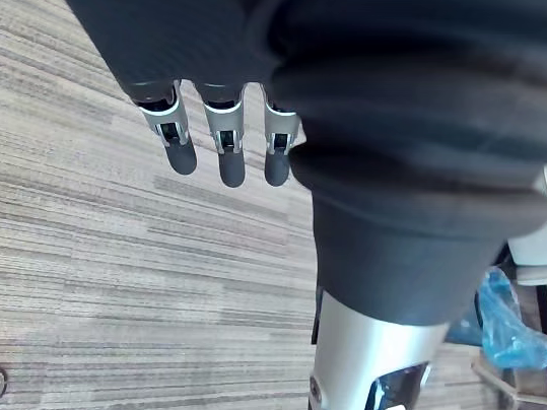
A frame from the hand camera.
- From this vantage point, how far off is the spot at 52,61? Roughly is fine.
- 54 cm.
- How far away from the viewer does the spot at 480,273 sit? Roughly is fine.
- 7 cm.
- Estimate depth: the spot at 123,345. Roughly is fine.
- 51 cm.
